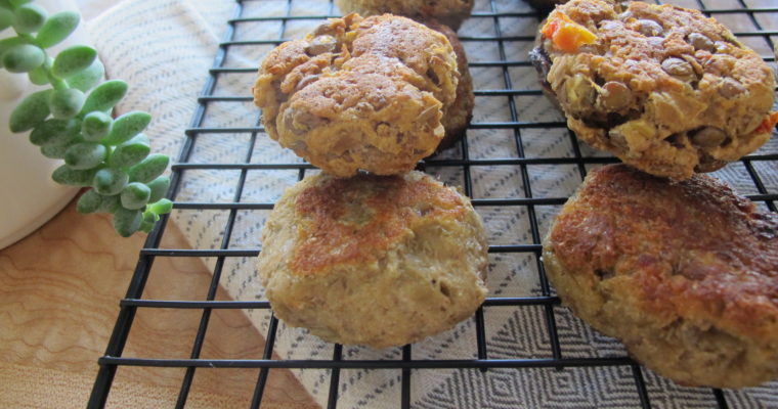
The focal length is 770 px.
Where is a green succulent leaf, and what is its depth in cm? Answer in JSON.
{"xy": [127, 127], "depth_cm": 22.7}
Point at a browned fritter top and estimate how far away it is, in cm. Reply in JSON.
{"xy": [356, 61], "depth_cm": 24.0}
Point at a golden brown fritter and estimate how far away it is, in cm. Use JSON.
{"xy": [373, 258], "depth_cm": 22.1}
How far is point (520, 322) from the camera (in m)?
0.26
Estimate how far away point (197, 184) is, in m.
0.31
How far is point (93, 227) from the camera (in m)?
0.31
